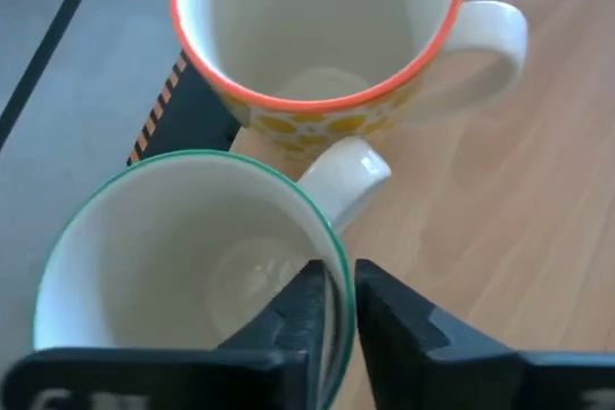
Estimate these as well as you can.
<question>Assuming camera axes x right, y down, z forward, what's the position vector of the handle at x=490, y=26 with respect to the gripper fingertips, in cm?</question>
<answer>(4.6, -7.4, 0.0)</answer>
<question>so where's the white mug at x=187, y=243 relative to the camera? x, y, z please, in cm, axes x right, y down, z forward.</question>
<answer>(-4.1, 1.2, 13.0)</answer>
